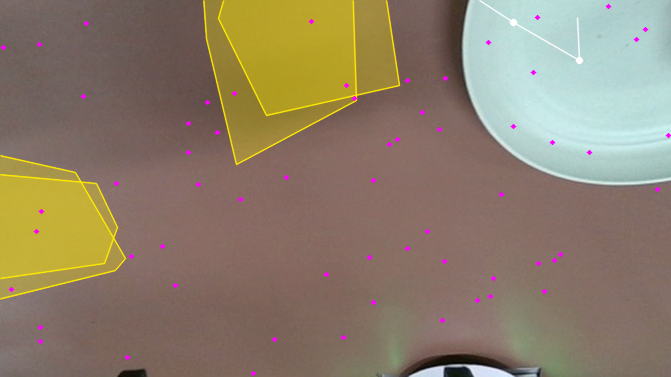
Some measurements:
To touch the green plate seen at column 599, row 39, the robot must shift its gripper 163 mm to the right, 132 mm up and 128 mm forward.
